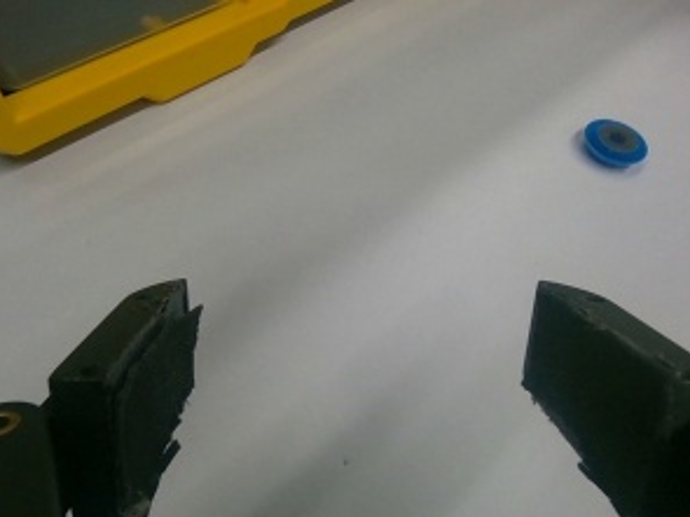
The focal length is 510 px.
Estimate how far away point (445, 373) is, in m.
0.178
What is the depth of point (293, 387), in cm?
17.3
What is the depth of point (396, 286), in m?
0.196
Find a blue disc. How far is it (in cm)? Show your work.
Position in the image: (616, 146)
Opposite edges: (585, 143), (646, 143)
Span in pixels = 646 − 585 = 61 px
Physical span ≈ 2.8 cm
Depth = focal length × physical span / span in pixels = 510 × 2.8 / 61 = 23.4 cm
